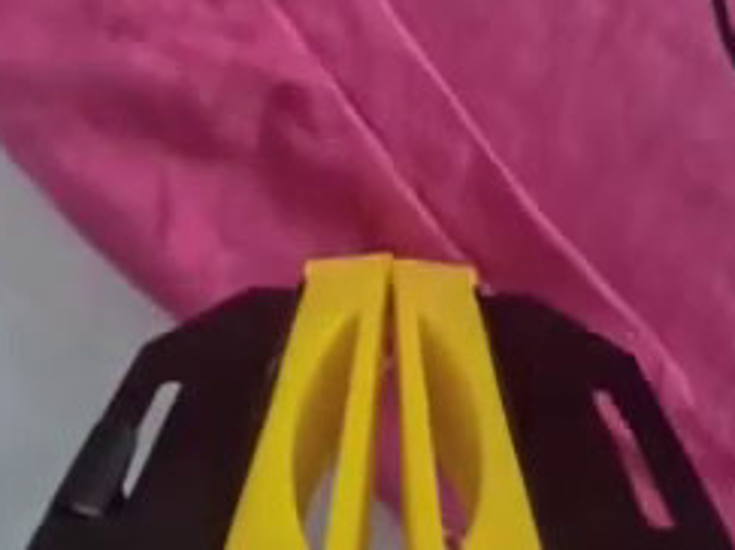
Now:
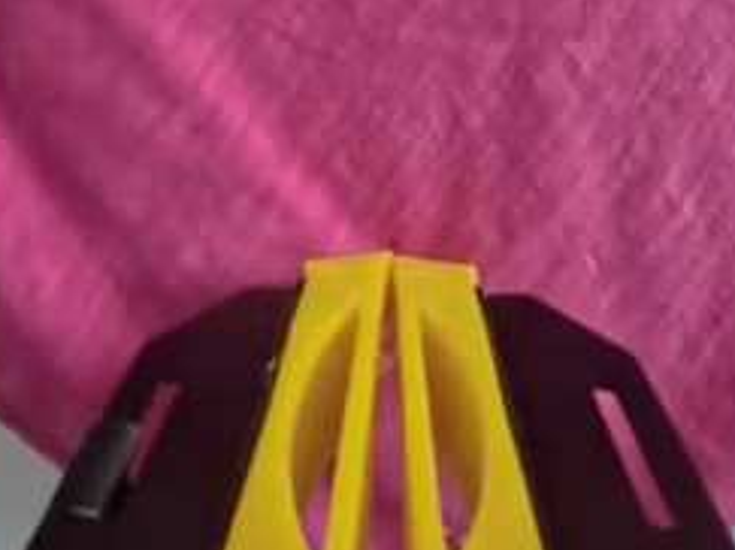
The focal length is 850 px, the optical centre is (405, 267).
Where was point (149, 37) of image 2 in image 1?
hidden
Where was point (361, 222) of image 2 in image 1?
out of view
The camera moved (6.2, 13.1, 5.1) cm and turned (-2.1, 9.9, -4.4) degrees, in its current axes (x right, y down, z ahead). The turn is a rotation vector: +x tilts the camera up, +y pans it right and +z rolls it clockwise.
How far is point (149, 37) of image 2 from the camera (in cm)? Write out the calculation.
Match in image 1: hidden, so can't triangulate
Depth ≈ 19.6 cm
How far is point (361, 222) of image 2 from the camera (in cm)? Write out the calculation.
Match in image 1: out of view, so can't triangulate
Depth ≈ 21.8 cm
